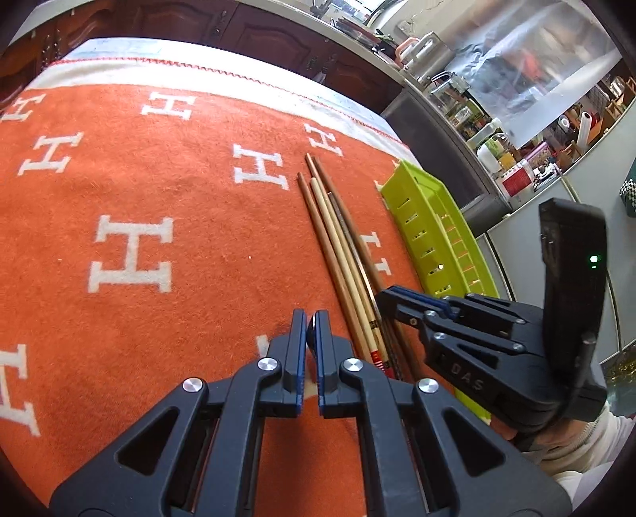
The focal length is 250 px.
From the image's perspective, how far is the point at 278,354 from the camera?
3.33 inches

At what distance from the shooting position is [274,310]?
13.4 cm

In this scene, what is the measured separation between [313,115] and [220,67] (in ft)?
0.499

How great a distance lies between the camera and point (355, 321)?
0.506ft

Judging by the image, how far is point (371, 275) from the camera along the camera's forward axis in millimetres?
191

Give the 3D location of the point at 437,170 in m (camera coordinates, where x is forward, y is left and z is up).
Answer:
(0.744, -0.443, 0.280)

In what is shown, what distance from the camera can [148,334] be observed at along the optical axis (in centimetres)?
9.0

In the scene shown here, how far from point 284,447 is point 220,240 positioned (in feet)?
0.398

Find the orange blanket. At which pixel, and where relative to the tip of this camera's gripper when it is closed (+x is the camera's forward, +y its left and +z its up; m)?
[159, 207], offset (-0.008, 0.089, 0.060)

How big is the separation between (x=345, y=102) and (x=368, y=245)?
354mm

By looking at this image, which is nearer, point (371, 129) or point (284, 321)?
point (284, 321)

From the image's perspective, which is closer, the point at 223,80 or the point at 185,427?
the point at 185,427

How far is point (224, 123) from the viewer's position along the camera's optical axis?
0.188 metres

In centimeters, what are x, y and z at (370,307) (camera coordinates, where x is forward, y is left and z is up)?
(16.6, -4.2, -4.1)

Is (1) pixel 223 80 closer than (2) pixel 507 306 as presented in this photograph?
No

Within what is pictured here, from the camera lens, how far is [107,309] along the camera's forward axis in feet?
0.270

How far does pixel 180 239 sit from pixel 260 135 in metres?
0.133

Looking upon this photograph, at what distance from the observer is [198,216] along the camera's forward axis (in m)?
0.135
